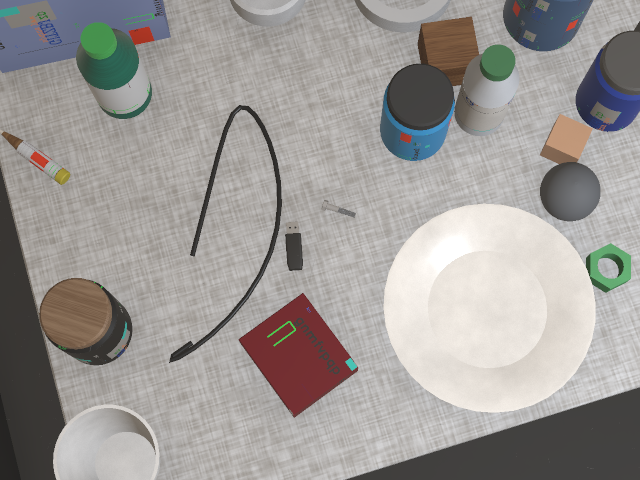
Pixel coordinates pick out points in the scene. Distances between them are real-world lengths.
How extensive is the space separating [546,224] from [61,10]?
0.496 metres

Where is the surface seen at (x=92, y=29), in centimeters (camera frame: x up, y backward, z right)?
(18.7, -102.2, -20.2)

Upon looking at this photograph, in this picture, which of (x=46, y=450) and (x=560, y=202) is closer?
(x=560, y=202)

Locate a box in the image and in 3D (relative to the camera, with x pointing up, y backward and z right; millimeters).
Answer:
[298,355], at (-106, -1059, -20)

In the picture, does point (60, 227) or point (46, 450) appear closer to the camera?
point (60, 227)

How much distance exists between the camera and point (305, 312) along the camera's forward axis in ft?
3.504

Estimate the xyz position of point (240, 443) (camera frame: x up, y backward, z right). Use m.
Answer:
(-0.190, -1.070, -0.074)

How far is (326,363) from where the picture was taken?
105.7cm

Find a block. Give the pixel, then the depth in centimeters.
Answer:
(448, 46), 110.7 centimeters

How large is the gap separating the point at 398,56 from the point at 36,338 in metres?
0.875

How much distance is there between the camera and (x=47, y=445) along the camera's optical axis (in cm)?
174.0

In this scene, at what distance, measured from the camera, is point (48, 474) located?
173.0cm

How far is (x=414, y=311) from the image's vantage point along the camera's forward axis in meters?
1.088

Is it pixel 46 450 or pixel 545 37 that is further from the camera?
pixel 46 450

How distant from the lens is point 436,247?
1.100 m

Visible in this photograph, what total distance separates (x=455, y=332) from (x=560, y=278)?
113 mm

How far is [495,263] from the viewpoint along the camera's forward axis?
1.104m

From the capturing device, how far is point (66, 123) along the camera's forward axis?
1145 millimetres

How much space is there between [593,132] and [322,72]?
276mm
